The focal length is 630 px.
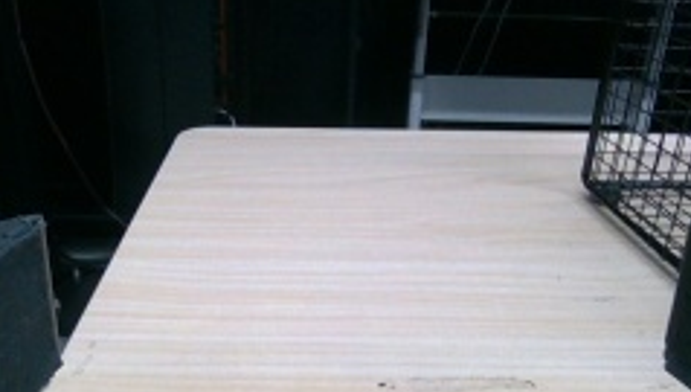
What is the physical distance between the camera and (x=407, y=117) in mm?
2042

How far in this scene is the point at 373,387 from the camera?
0.226 m

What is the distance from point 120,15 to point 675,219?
1320 millimetres

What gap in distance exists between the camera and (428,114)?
6.776ft

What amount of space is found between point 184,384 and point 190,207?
0.156 metres

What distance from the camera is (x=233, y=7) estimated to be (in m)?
1.702

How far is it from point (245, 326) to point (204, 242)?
0.079 meters

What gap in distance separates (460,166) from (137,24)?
1189 mm

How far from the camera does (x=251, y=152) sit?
45.2cm

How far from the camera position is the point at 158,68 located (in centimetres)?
147.2

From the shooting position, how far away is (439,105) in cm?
205.9

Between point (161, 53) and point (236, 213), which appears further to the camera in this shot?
point (161, 53)

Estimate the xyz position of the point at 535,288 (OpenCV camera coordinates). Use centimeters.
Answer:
(8.7, 4.3, 29.8)

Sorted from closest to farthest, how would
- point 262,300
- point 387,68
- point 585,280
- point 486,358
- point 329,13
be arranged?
point 486,358 → point 262,300 → point 585,280 → point 329,13 → point 387,68

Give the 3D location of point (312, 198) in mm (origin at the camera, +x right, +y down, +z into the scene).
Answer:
(-21, 2, 381)

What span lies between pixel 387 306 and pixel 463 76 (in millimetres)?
1846

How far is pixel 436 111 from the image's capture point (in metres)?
2.065

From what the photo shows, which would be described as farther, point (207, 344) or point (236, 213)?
point (236, 213)

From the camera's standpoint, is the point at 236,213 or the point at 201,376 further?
the point at 236,213

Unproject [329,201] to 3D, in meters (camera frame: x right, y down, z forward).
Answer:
(-0.010, 0.004, 0.376)

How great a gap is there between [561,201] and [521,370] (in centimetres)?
17.8

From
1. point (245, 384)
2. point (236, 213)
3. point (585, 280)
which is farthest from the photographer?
point (236, 213)

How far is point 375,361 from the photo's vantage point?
0.787 ft
